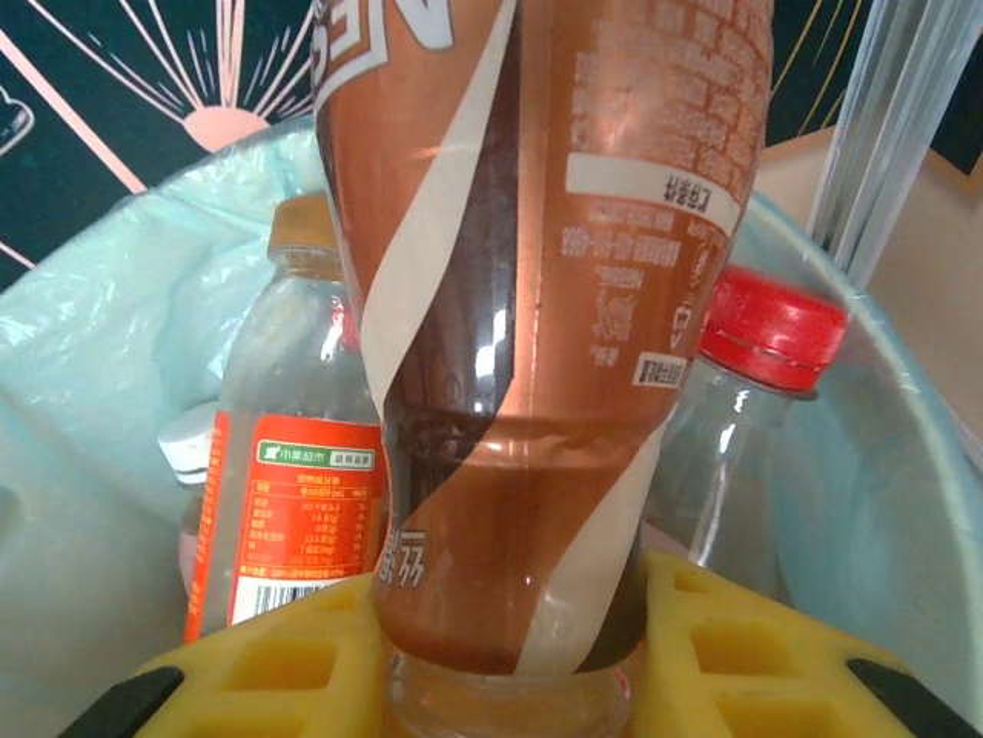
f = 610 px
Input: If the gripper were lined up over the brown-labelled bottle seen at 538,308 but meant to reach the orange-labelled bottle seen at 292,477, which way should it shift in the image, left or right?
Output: left
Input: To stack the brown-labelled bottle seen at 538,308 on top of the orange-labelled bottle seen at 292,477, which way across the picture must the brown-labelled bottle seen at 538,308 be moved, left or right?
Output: left
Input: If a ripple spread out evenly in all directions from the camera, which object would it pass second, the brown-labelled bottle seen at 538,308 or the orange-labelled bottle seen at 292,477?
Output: the orange-labelled bottle
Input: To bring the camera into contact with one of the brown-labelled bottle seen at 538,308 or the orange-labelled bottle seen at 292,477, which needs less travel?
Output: the brown-labelled bottle
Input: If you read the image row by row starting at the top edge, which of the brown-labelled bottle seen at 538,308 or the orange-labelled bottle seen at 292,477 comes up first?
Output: the brown-labelled bottle
